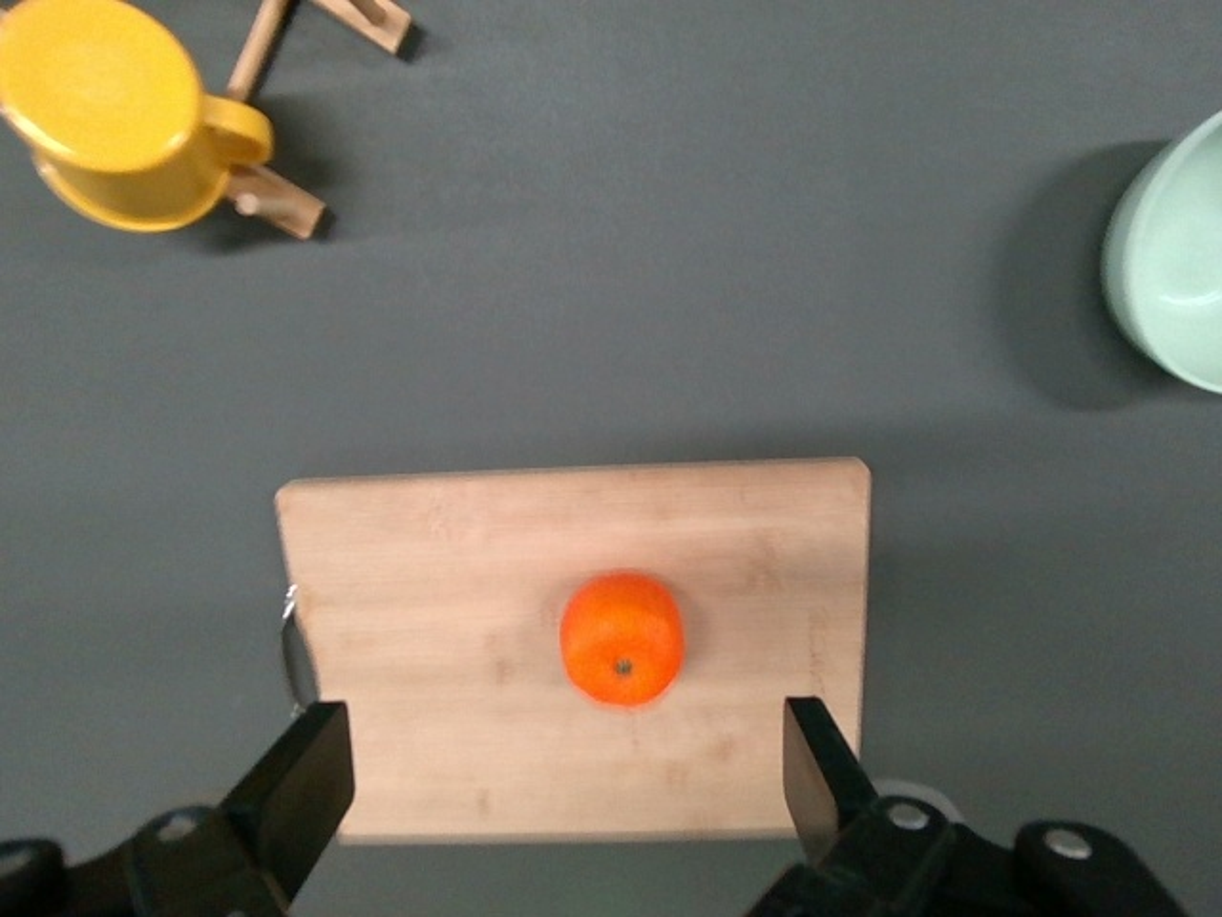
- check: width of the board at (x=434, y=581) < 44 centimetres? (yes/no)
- yes
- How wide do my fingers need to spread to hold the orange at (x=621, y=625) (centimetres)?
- 6 centimetres
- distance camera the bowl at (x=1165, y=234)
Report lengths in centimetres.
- 37 centimetres
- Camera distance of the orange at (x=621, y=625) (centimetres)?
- 37 centimetres
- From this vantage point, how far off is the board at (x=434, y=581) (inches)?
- 17 inches
